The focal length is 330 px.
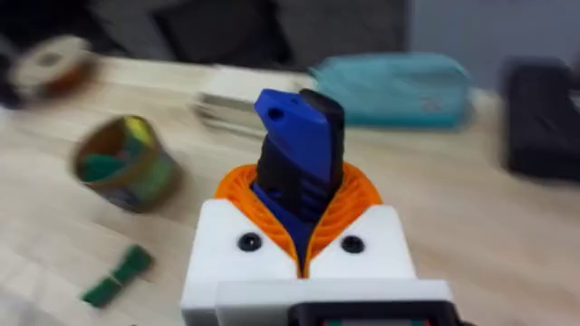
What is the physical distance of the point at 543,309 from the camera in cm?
36.0

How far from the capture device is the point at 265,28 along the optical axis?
4.174 ft

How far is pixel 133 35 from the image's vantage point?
3.087 metres

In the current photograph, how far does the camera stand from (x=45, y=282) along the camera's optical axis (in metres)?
0.510

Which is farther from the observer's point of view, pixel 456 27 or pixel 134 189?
pixel 456 27

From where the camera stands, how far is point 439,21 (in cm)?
132.3

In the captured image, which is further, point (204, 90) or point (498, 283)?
point (204, 90)

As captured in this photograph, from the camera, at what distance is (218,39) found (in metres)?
1.187

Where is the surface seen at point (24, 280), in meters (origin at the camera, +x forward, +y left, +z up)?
(0.521, 0.425, -0.193)

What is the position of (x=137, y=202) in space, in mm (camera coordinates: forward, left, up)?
(517, 245, -69)

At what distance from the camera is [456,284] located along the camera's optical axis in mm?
393

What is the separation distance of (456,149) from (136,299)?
523 mm

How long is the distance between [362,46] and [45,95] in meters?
1.921

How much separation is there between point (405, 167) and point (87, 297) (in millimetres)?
490

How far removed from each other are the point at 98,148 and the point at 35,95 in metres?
0.556

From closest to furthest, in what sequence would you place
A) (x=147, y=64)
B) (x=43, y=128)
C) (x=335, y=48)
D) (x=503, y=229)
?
1. (x=503, y=229)
2. (x=43, y=128)
3. (x=147, y=64)
4. (x=335, y=48)

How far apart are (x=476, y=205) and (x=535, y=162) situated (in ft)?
0.295

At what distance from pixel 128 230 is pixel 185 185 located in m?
0.115

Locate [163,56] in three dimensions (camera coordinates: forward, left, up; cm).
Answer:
(271.1, 106.7, 83.2)

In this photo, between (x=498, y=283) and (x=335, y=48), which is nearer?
(x=498, y=283)

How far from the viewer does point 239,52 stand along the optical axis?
49.92 inches

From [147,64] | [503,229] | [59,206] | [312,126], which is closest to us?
[312,126]

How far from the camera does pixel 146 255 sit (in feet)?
1.594
